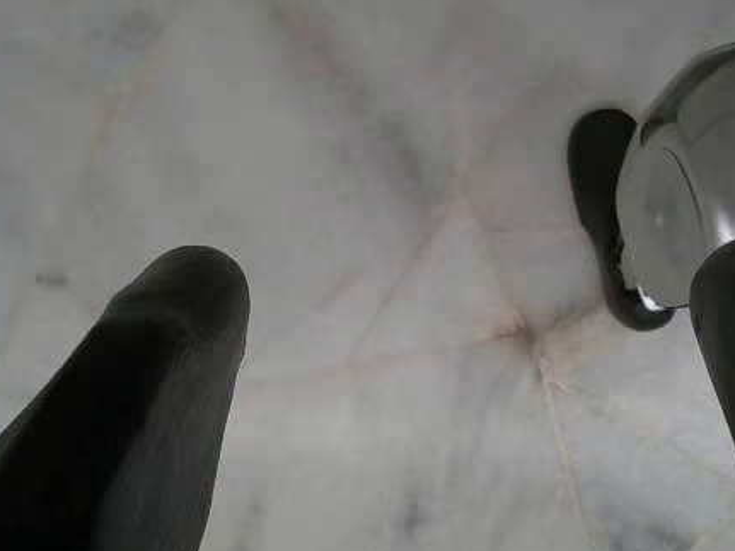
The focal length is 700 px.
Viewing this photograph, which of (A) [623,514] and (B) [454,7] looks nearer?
(B) [454,7]

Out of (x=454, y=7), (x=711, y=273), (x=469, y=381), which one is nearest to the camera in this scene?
(x=711, y=273)

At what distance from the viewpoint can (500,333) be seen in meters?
0.602

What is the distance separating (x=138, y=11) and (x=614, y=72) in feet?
1.339

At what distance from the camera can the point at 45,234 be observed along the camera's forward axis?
0.653 m

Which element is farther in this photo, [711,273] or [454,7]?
[454,7]

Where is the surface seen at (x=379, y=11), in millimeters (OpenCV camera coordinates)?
(10, -221, 565)

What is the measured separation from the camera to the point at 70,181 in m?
0.639

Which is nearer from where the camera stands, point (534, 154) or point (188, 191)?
point (534, 154)

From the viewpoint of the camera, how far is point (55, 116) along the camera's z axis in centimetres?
62.9

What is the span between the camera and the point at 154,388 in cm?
7.2

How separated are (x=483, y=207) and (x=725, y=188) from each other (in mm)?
385

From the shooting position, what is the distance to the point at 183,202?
62.5 centimetres

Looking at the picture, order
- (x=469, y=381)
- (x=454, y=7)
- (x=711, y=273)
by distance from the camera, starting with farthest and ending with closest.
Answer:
(x=469, y=381)
(x=454, y=7)
(x=711, y=273)

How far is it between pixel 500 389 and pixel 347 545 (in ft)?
0.692

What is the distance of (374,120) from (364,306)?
16.3cm

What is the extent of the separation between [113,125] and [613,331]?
0.475m

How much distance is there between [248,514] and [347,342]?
0.650 feet

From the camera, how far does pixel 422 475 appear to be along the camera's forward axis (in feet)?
2.092

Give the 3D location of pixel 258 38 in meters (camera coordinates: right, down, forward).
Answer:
(-0.093, -0.202, 0.585)

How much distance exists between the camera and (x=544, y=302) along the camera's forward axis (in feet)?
1.937

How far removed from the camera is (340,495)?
655mm

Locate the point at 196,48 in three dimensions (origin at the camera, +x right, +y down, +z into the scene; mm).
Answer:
(-147, -196, 596)
